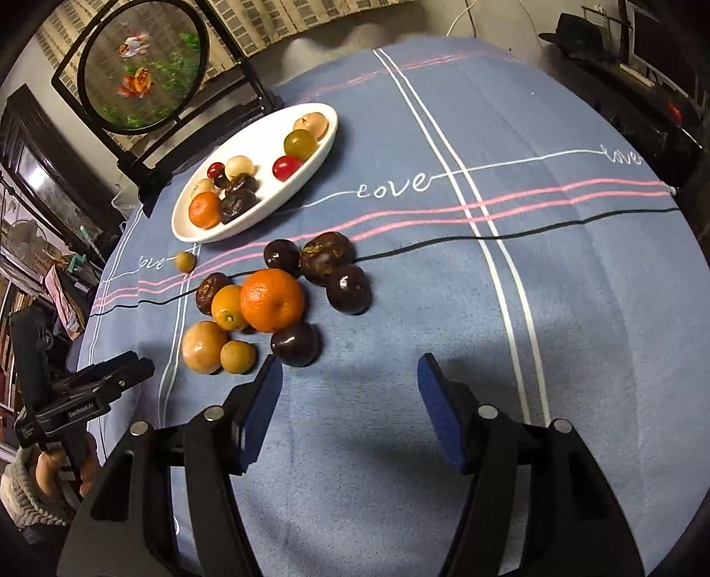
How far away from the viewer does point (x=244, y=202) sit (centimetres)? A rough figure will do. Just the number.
26
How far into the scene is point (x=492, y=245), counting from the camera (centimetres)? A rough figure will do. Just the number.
16
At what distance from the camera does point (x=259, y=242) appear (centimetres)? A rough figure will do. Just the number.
26
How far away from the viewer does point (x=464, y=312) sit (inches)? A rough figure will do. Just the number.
6
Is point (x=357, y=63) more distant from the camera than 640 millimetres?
No.
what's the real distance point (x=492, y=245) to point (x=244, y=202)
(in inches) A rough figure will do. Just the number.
9
